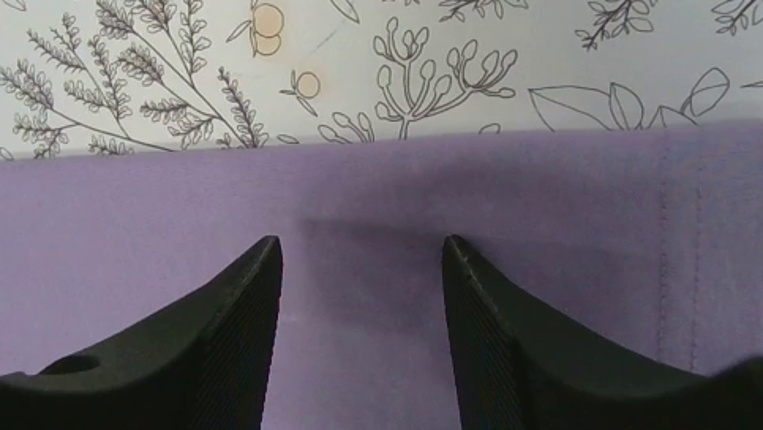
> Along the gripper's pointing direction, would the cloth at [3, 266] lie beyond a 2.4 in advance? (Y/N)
N
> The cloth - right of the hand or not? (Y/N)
N
